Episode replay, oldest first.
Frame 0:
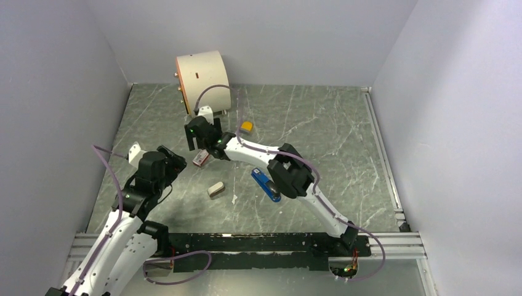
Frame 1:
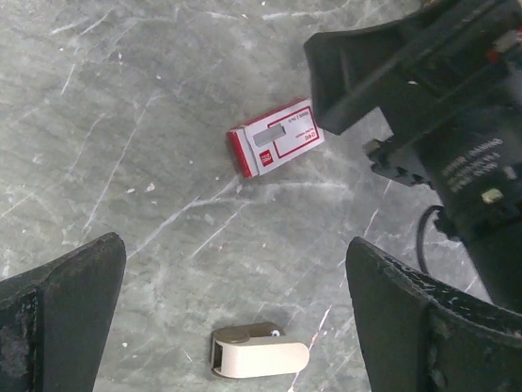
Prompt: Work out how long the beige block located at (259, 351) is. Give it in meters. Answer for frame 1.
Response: 0.067 metres.

